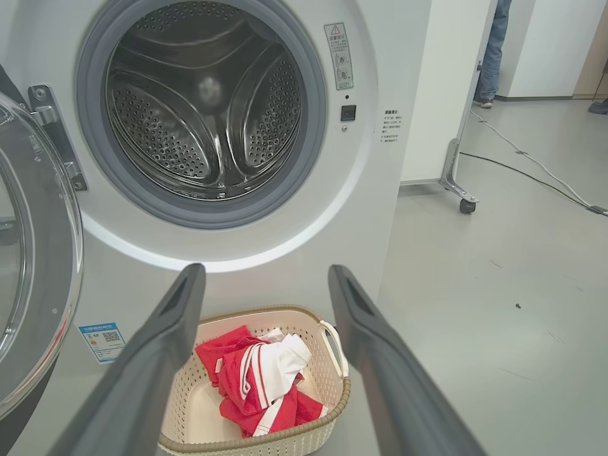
- What is the distance between the camera and the surface at (364, 206)?
[1] 0.54 m
[2] 0.27 m
- [1] 0.54 m
- Need depth of the surface at (443, 206) from the camera.
[1] 1.28 m
[2] 0.60 m
- [1] 1.28 m
- If I'm looking through this camera, how far away is the surface at (477, 232)?
[1] 0.15 m
[2] 0.29 m
[3] 0.57 m
[4] 1.11 m
- [4] 1.11 m
- What distance separates the surface at (165, 104) from the camera?
[1] 0.74 m
[2] 0.38 m
- [1] 0.74 m
